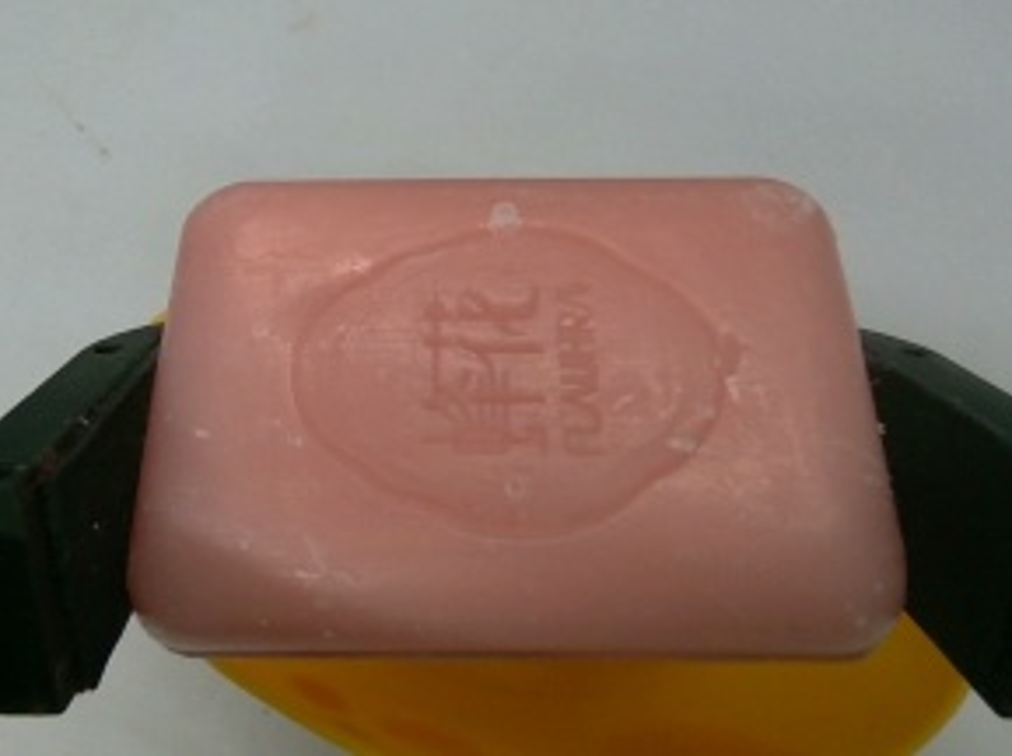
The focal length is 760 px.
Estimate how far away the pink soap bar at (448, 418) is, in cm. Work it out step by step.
Actual size ~ 7.3 cm
Endpoints: (152, 418), (873, 418)
Size in pixels = 873 - 152 = 721 px
Depth = focal length * actual size / size in pixels = 760 * 7.3 / 721 = 7.7 cm
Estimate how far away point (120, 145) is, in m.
0.217
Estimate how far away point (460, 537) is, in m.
0.072
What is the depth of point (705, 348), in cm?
7.7
